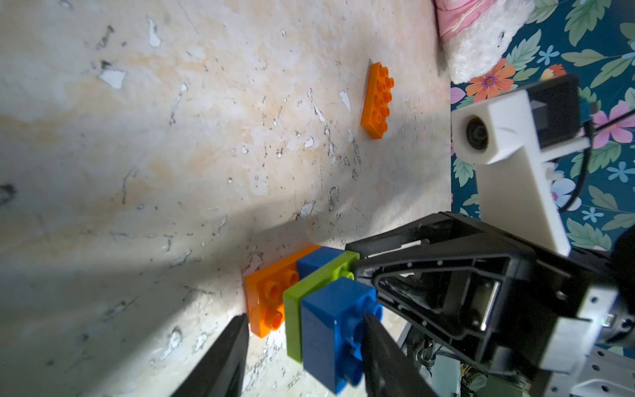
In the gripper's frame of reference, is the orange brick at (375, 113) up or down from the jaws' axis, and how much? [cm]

up: 6.1

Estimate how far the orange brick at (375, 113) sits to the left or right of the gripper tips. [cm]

right: 6.7

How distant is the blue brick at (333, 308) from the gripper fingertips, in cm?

1.6

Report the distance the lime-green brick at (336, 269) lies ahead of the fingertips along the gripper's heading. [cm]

3.1

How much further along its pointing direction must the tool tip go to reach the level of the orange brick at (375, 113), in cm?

16.3

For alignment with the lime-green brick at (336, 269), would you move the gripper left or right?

right

